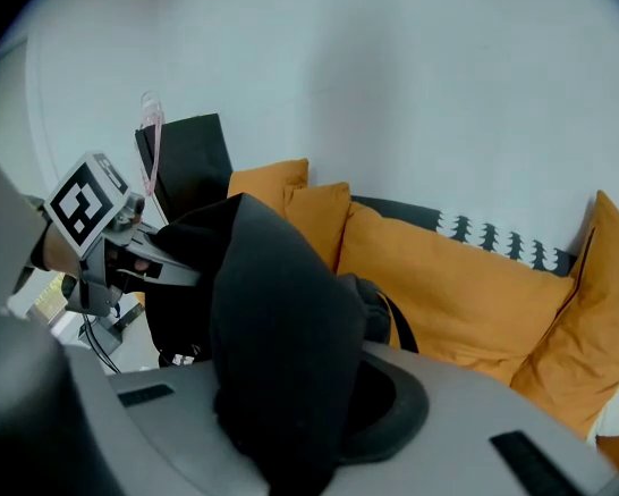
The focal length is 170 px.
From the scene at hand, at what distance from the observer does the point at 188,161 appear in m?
0.647

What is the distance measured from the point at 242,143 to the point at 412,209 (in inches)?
28.41

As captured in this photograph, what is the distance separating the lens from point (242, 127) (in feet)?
2.012

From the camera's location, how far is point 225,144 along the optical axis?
2.437ft

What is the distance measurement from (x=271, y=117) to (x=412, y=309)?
68.3 cm

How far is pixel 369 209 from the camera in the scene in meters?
0.357

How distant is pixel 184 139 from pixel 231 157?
23.8 centimetres

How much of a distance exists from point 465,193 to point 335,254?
0.342 meters

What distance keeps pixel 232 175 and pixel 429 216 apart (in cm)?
70.4

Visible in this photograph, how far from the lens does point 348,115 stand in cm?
35.6

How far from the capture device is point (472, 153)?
0.230 metres

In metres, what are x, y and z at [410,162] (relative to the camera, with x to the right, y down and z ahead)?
(0.230, -0.198, 0.329)

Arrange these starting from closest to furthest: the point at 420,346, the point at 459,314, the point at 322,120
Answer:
the point at 459,314, the point at 420,346, the point at 322,120

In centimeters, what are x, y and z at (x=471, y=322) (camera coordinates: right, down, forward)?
(27.4, 13.2, 20.7)

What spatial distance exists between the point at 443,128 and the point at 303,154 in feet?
1.308

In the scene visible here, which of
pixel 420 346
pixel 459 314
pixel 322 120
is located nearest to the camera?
pixel 459 314

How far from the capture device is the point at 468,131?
212mm

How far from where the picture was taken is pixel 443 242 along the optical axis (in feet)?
0.850

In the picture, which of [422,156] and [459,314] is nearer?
[459,314]

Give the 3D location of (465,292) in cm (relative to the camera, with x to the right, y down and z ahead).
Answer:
(26.0, 7.7, 21.6)

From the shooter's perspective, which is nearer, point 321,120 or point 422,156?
point 422,156

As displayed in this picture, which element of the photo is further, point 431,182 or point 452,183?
point 431,182

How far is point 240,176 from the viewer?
60.5 centimetres
